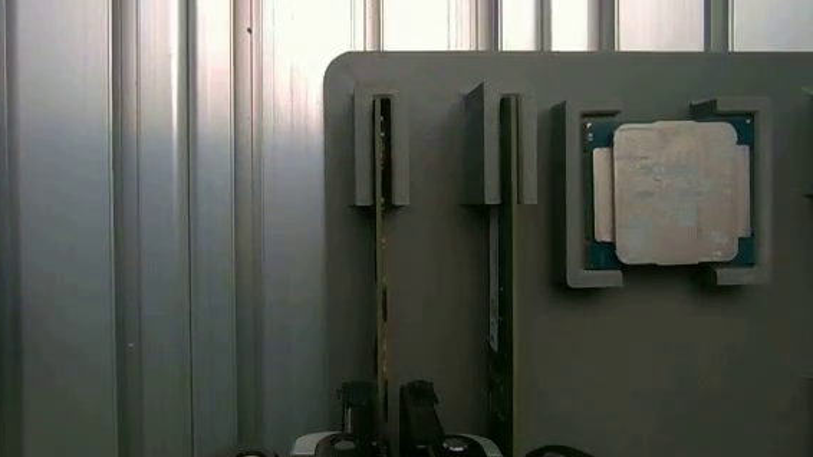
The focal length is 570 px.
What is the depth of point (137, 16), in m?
0.19
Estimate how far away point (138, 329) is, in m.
0.19
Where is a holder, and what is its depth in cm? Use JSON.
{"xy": [440, 303], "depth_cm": 18.2}
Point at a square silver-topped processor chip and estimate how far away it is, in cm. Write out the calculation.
Position in the image: (678, 193)
Edge pixels: (592, 193), (749, 193)
Size in the image = 749 - 592 = 157 px
Real size ≈ 4.9 cm
Depth = focal length · real size / size in the image = 570 · 4.9 / 157 = 17.8 cm
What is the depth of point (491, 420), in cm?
17.8
